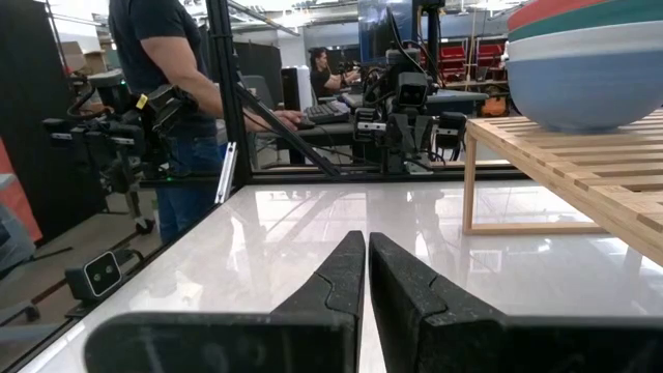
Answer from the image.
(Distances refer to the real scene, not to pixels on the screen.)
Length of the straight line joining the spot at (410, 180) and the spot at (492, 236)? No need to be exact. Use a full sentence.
Going straight from the spot at (410, 180) to the spot at (492, 236) covers 31 centimeters.
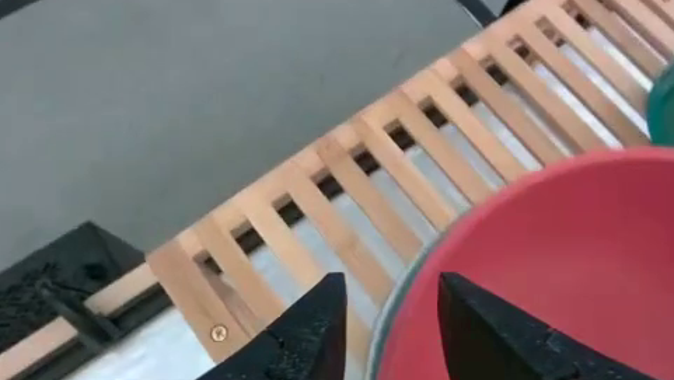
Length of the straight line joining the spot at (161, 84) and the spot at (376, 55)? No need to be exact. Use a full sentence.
Going straight from the spot at (161, 84) to the spot at (376, 55) covers 66 centimeters.
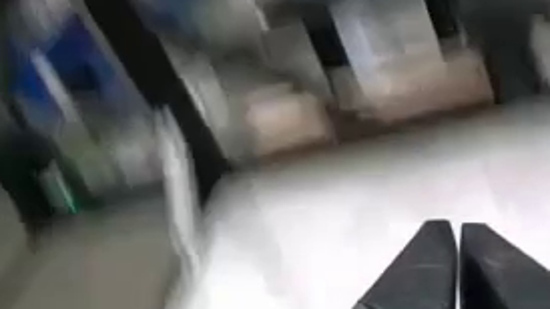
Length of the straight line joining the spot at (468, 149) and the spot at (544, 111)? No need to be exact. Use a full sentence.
Going straight from the spot at (468, 149) to the spot at (544, 111) covers 10 centimeters.
